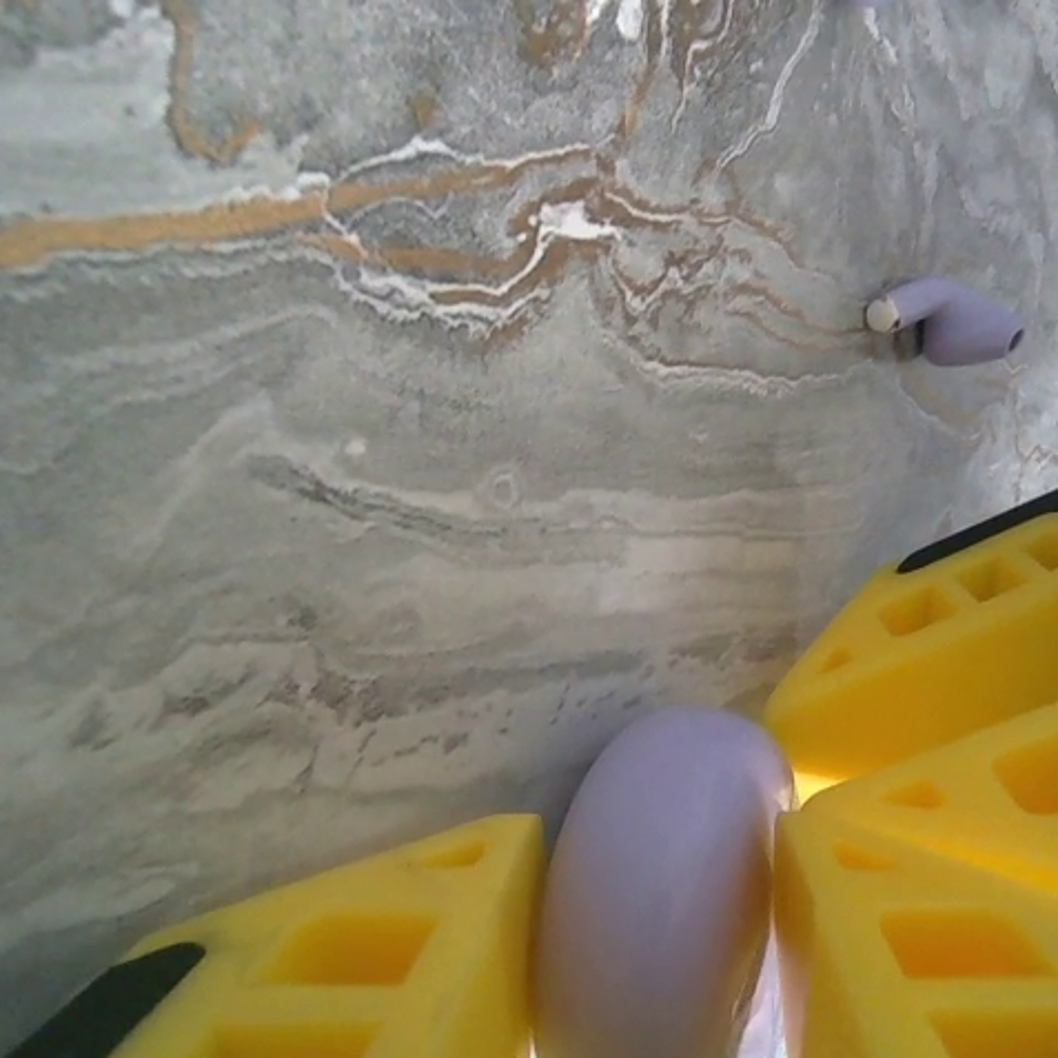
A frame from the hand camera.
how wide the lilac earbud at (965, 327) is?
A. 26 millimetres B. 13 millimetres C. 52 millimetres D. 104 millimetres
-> B
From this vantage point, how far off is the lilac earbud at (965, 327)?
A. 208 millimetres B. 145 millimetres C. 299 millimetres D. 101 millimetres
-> B
